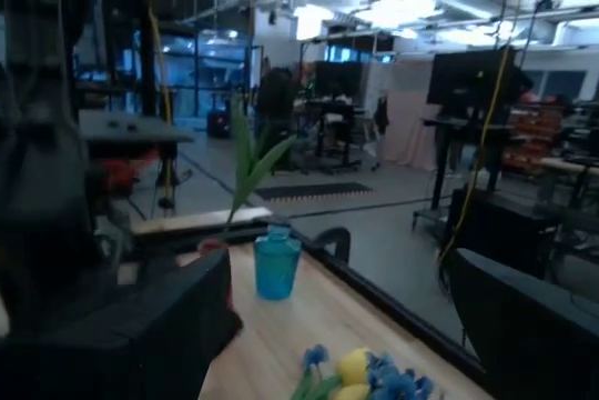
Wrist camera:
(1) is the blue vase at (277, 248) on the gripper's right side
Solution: no
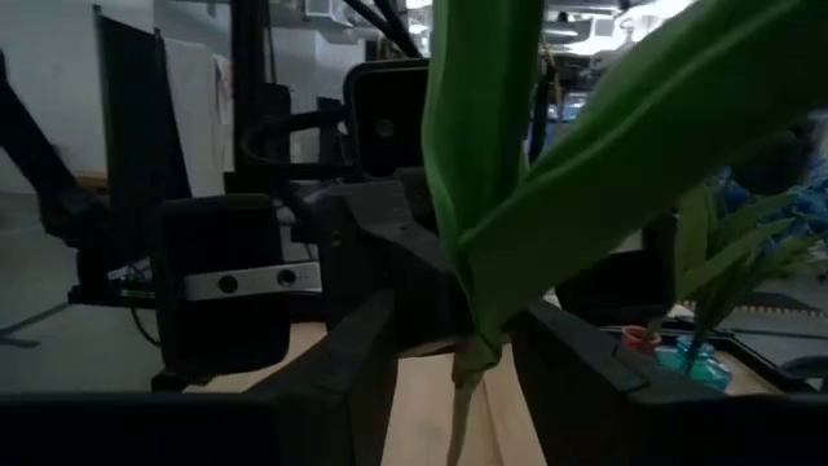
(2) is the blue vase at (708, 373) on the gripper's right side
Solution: yes
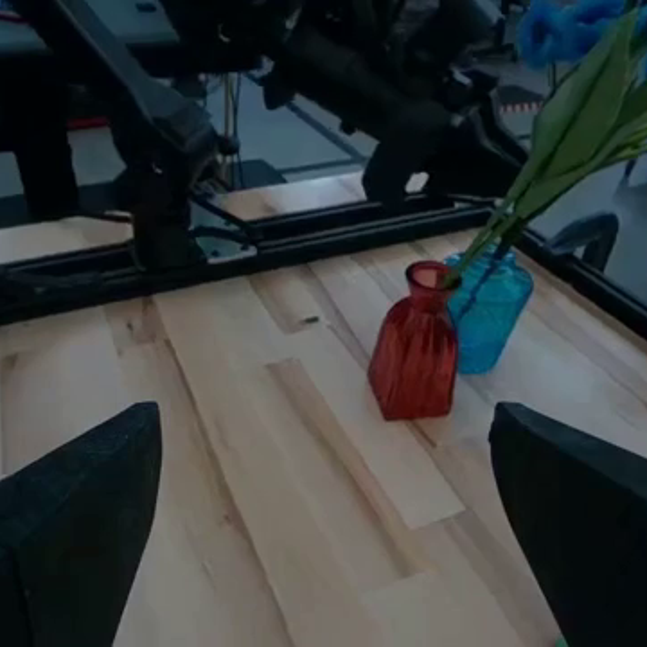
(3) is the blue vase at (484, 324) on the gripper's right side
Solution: yes
